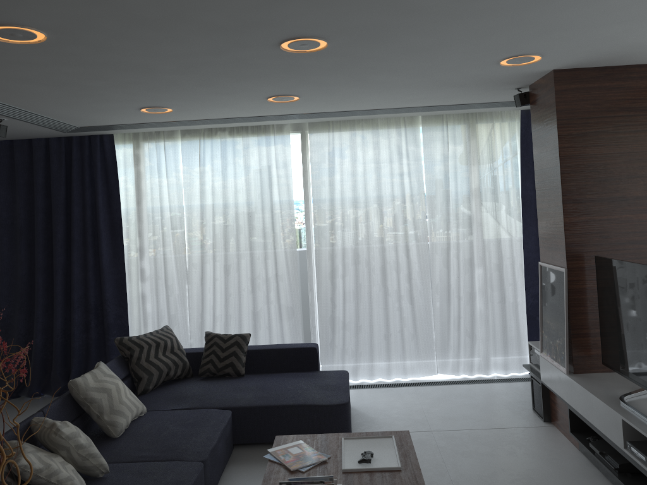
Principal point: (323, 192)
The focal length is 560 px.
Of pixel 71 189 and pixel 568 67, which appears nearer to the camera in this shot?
pixel 568 67

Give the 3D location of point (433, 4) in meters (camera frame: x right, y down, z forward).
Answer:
(0.48, -0.82, 2.44)

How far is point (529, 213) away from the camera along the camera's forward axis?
213 inches

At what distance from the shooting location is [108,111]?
4399 millimetres

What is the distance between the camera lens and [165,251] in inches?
218

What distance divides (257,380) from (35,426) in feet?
6.03

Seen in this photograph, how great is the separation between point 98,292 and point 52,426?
9.19 feet

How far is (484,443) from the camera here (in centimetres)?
390

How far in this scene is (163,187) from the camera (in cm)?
560

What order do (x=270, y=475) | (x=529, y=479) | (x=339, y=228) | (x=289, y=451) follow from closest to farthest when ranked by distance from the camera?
1. (x=270, y=475)
2. (x=289, y=451)
3. (x=529, y=479)
4. (x=339, y=228)

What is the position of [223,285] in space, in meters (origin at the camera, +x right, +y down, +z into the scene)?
(-0.99, 0.92, 5.54)

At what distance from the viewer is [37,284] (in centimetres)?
549

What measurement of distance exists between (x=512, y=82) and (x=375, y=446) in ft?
8.82

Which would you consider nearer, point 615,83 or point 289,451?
point 289,451

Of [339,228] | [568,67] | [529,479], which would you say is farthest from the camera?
[339,228]

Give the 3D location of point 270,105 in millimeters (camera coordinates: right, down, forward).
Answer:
(-425, -706, 4495)

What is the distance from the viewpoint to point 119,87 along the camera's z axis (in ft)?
11.9

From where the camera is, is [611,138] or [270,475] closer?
[270,475]

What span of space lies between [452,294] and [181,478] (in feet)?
10.7

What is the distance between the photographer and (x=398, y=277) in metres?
5.43

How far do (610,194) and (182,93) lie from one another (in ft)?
9.83

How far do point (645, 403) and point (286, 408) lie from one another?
228 centimetres

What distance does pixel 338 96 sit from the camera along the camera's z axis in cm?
429
